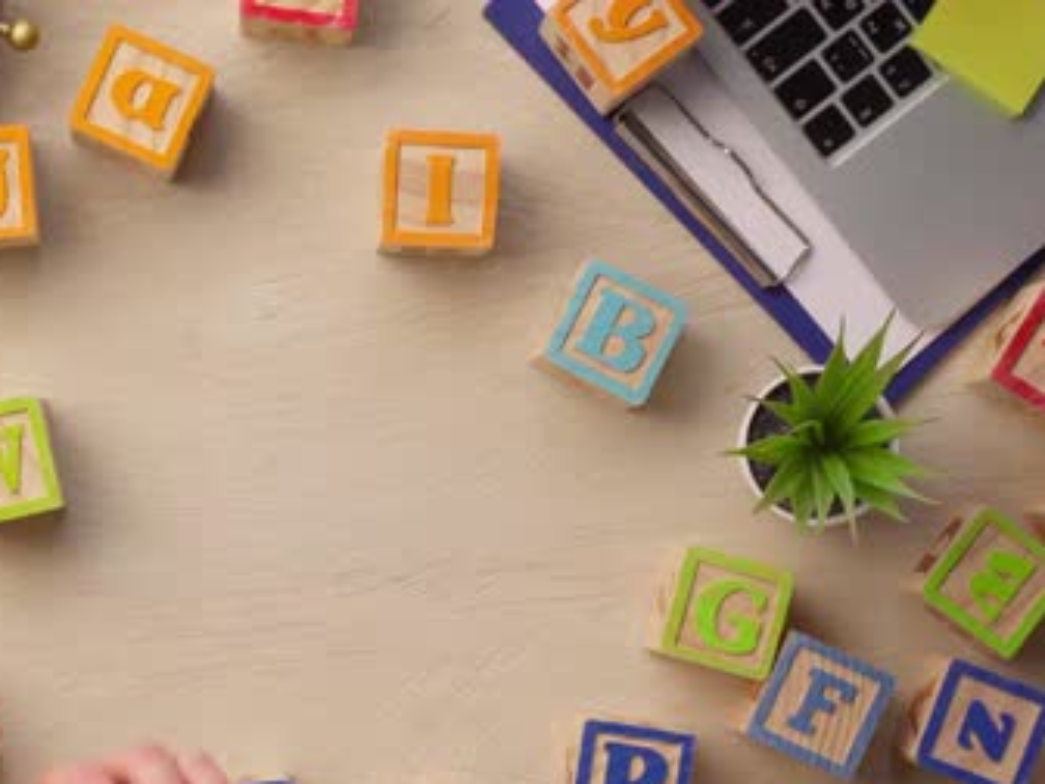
More than 0.1 meters wide: is that true of the potted succulent plant located at [828, 440]?
A. No
B. Yes
A.
Width across the block with letter b located at [614, 334], please.
A. 0.045 meters
B. 0.029 meters
A.
How far from the block with letter b located at [614, 334] is the potted succulent plant located at [828, 440]?
A. 0.088 meters
B. 0.040 meters
C. 0.009 meters
D. 0.019 meters
A.
